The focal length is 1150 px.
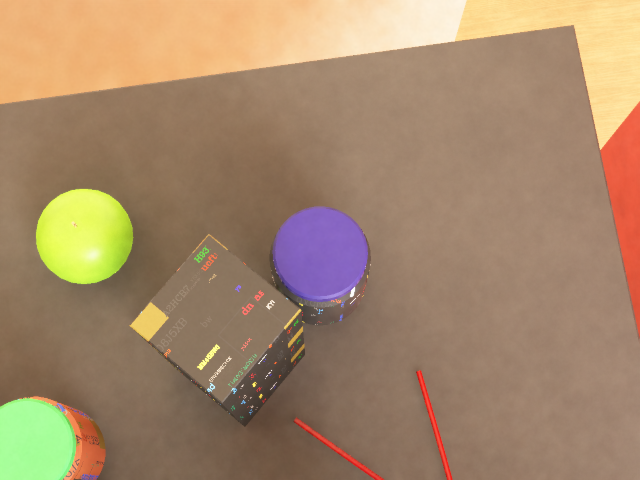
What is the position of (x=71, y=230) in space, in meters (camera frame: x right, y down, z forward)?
(-0.195, -0.007, 0.903)

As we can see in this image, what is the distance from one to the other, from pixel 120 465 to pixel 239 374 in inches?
10.31

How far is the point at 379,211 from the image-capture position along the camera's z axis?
3.216 feet

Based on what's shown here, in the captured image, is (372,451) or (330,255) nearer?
(330,255)

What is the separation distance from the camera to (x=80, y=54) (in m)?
1.543

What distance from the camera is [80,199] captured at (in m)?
0.915

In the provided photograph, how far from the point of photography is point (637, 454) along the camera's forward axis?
3.069ft

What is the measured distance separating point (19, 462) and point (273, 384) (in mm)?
201

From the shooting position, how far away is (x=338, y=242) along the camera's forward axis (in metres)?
0.855

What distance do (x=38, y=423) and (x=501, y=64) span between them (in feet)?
1.631

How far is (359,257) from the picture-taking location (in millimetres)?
853

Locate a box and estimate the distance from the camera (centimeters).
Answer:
[224,329], 72.4 centimeters

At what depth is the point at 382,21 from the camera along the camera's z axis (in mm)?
1584

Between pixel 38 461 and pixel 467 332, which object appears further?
pixel 467 332

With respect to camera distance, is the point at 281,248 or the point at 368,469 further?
the point at 368,469

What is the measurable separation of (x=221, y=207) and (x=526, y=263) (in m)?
0.263

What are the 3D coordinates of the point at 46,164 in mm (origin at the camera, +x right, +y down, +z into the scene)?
(-235, -65, 989)

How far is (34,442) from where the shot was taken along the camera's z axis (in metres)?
0.818
